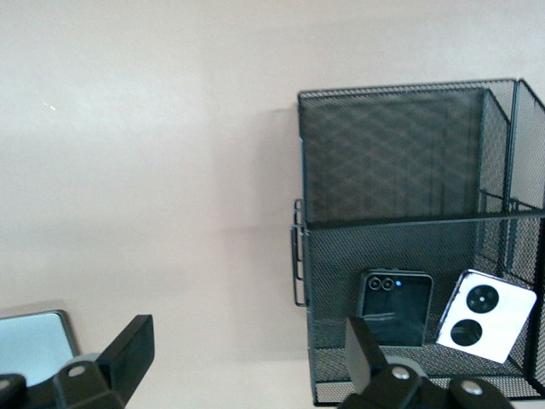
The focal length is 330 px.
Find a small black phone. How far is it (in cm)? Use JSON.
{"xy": [394, 297], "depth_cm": 36.9}
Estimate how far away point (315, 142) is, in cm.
44.2
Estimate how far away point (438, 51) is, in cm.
41.7
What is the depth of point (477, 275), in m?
0.34
